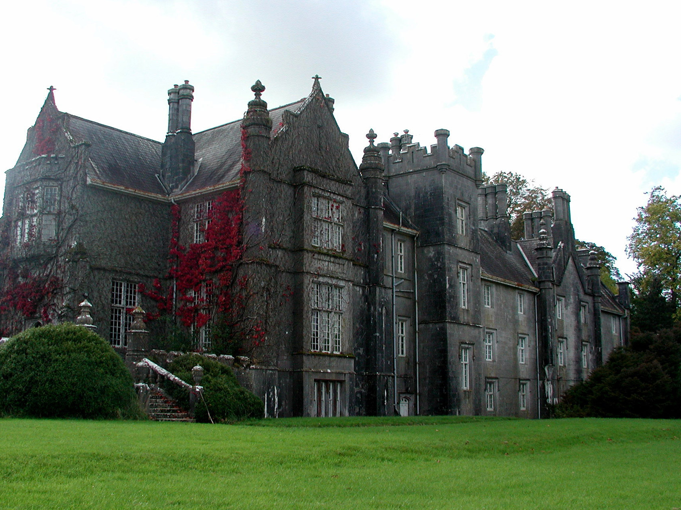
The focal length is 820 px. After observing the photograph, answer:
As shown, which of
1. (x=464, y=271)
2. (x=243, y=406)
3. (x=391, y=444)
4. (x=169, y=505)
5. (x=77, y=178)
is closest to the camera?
(x=169, y=505)

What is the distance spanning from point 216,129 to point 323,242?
7934 millimetres

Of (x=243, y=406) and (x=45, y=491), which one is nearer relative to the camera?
(x=45, y=491)

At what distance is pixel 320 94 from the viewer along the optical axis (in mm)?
33186

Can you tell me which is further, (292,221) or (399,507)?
(292,221)

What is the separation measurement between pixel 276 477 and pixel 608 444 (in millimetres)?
12777

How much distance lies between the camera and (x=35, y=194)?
30149 mm

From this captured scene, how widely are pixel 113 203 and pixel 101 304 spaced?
12.7 feet

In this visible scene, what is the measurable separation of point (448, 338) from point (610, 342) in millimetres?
24050

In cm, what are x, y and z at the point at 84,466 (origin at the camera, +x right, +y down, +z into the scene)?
(-349, 289, 1105)

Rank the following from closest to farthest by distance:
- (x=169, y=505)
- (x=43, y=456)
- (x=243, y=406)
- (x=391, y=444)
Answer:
(x=169, y=505), (x=43, y=456), (x=391, y=444), (x=243, y=406)

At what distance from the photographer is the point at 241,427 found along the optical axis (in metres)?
19.5

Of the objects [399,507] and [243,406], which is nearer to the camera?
[399,507]

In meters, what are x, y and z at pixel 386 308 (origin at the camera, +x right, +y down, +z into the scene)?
(1.89, 2.23, 34.03)

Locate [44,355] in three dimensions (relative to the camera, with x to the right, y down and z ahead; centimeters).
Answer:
(-782, 266, 2139)

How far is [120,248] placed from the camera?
30.2 metres

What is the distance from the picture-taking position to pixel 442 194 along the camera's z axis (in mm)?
37929

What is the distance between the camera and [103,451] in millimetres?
12004

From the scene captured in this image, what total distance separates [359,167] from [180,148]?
747cm

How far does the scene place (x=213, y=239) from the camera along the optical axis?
29919 mm

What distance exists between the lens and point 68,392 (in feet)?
67.6

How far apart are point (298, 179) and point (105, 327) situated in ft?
29.3

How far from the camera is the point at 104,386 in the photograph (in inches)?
833
